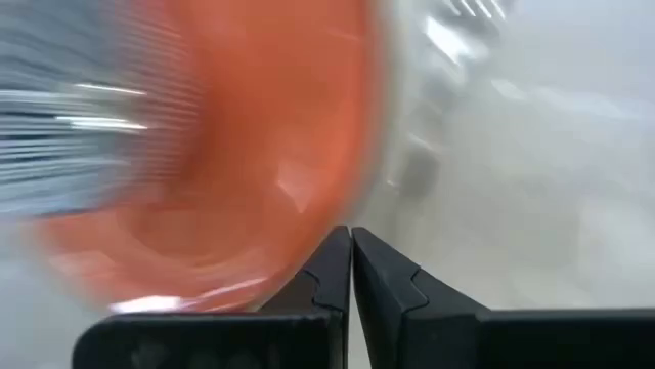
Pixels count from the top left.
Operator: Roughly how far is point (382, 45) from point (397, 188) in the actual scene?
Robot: Best guess: 6.3 centimeters.
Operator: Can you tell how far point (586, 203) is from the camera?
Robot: I'd estimate 12.9 centimeters.
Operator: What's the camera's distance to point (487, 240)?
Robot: Looks like 14.2 centimeters.
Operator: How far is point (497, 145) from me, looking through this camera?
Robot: Roughly 13.6 centimeters from the viewpoint.
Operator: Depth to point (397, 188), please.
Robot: Point (397, 188) sits about 15.2 centimeters away.
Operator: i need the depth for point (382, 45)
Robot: 14.6 centimeters or so.
